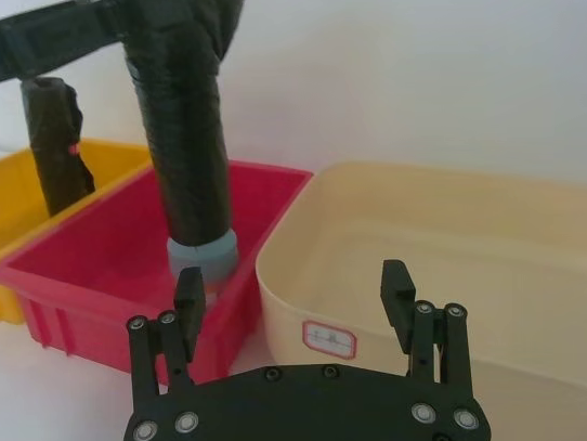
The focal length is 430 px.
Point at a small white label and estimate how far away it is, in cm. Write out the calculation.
Position in the image: (325, 338)
Edges: (303, 332), (355, 347)
Apparent span = √((355 - 303)² + (347 - 332)²) = 54 px
True span ≈ 3.1 cm
Depth = focal length · true span / apparent span = 430 · 3.1 / 54 = 24.7 cm
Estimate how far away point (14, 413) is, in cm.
27.8
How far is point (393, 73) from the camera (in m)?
0.45
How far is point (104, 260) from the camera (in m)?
0.40
